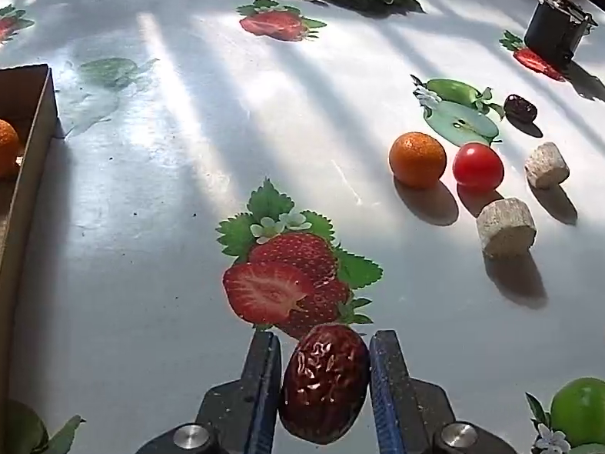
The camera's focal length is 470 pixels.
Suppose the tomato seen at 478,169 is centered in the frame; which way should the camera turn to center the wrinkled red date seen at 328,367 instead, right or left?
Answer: left
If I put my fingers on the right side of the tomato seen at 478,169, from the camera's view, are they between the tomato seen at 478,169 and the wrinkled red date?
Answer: no
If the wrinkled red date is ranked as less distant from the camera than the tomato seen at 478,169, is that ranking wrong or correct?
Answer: correct
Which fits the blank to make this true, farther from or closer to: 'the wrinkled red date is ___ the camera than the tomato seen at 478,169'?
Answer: closer to
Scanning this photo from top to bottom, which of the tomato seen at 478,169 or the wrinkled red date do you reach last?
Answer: the wrinkled red date
